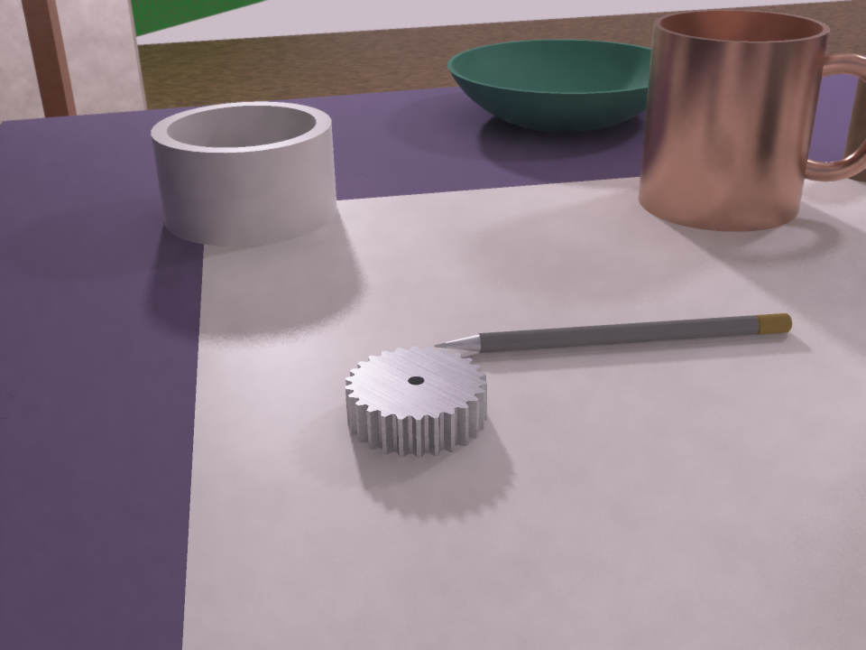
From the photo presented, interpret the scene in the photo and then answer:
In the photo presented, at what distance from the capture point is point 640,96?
1.989ft

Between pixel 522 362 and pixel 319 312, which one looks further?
pixel 319 312

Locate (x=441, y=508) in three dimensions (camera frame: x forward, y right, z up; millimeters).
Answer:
(300, 3, -56)

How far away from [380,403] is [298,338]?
0.084 meters

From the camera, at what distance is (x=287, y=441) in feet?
1.094

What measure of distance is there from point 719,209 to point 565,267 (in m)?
0.092

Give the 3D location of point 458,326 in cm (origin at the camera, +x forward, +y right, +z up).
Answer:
(40.6, 1.1, -0.1)

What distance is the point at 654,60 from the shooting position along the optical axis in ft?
1.605

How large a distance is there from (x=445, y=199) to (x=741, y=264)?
16.5 cm

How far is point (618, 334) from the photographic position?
0.385 meters

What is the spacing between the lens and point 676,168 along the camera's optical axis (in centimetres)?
49.0

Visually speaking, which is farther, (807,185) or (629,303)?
(807,185)

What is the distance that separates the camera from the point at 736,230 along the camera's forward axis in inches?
19.33

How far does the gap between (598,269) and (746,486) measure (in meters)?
0.166

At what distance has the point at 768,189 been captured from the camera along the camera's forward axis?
483 mm

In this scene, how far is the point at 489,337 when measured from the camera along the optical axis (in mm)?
381

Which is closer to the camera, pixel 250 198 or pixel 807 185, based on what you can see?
pixel 250 198
